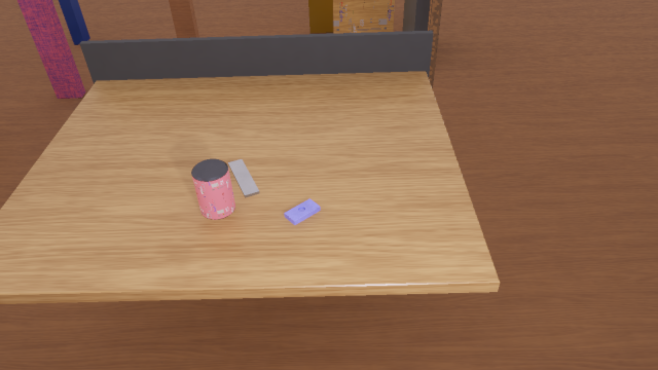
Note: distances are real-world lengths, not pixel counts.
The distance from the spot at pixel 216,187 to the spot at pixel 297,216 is 0.175 meters.
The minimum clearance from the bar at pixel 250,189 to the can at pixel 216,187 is 0.027 meters.
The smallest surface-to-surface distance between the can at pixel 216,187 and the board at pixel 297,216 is 0.110 meters.
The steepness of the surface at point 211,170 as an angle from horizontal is 0°.
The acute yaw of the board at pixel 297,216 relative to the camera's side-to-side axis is 41°.
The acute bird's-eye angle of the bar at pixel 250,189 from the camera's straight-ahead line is 23°.
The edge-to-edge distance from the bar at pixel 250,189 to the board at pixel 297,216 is 0.099 meters.
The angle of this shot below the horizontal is 39°.
